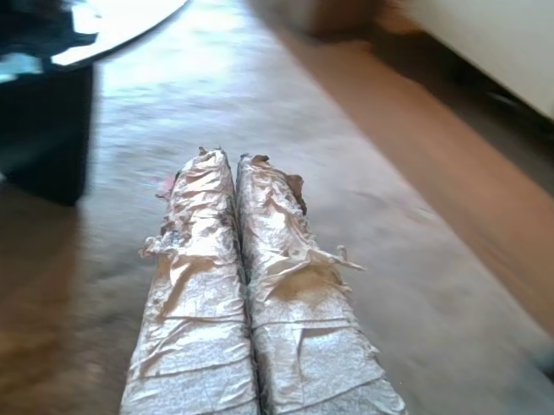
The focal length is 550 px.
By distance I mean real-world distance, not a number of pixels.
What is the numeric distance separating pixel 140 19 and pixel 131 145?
1.707 feet

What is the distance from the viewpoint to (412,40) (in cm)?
181.4

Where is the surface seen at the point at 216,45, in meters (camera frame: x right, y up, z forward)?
(-0.187, 0.488, 1.623)

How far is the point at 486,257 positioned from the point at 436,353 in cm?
28.1

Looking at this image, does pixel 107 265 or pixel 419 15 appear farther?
pixel 419 15

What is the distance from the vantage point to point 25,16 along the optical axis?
27.70 inches

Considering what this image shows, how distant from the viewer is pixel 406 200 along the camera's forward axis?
1.23 meters

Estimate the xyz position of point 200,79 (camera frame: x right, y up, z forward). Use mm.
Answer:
(-212, 349, 1471)

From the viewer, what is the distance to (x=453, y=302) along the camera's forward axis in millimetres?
1031

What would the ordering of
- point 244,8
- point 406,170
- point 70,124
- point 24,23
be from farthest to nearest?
1. point 244,8
2. point 406,170
3. point 70,124
4. point 24,23

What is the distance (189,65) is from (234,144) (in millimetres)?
373

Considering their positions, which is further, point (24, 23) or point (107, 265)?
point (107, 265)

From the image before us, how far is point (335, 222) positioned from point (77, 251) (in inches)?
20.31

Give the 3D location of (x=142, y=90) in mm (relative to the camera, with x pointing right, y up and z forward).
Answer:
(-355, 307, 1391)

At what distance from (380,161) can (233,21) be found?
0.76 m

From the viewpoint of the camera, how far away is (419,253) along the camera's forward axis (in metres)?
1.11

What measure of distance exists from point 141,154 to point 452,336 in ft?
2.38

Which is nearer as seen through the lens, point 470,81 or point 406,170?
point 406,170

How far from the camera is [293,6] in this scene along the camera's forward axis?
1735 mm

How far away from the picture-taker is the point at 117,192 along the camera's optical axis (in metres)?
1.10

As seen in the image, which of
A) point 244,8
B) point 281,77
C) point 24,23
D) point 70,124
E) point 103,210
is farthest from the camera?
point 244,8

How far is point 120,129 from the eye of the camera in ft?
4.13

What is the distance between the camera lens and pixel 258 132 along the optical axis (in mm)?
1331
